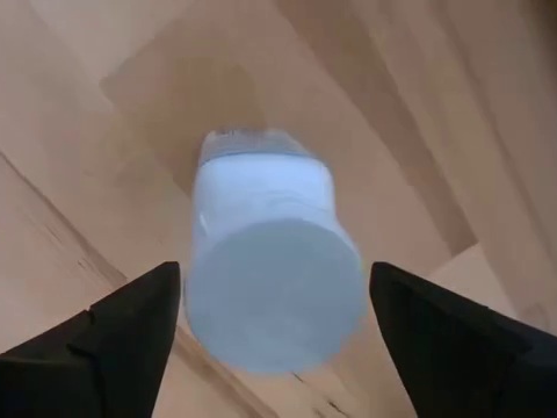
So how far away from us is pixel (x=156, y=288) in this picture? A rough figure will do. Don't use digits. Eighty-three millimetres
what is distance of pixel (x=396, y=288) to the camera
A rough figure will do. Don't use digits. Ninety-four millimetres
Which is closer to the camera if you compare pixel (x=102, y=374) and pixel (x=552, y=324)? Pixel (x=102, y=374)
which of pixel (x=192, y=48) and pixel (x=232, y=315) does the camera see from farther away Pixel (x=192, y=48)
